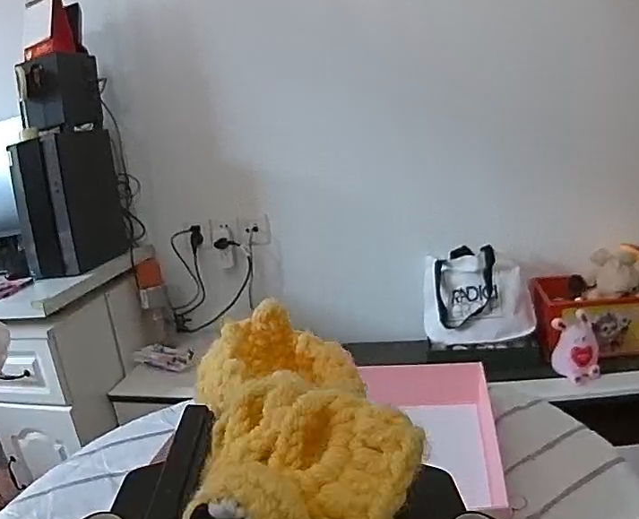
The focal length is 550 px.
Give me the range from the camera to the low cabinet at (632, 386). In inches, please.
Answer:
47.2 inches, roughly.
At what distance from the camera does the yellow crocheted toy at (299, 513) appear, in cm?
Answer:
Depth: 7.3 centimeters.
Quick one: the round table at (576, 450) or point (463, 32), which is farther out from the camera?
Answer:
Point (463, 32) is the farther one.
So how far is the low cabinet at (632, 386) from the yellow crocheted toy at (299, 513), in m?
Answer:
roughly 1.403 meters
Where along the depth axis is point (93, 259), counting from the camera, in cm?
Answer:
It's about 148.3 centimeters away.
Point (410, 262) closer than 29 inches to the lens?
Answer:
No
